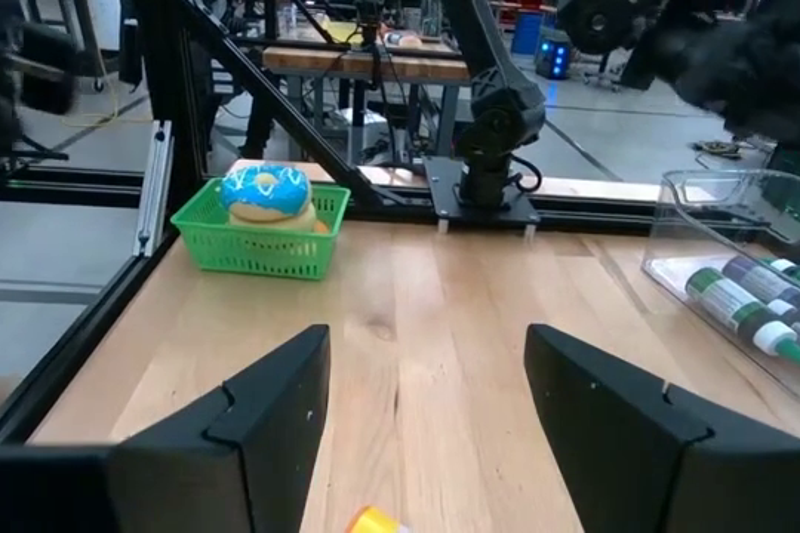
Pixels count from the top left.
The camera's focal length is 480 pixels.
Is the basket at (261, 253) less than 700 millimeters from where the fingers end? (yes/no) yes
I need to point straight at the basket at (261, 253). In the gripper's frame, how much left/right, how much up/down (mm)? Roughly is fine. left by 127, down by 92
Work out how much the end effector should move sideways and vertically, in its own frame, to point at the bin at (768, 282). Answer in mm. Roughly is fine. right by 299, down by 97
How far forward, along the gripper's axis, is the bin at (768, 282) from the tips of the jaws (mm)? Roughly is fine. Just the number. 265
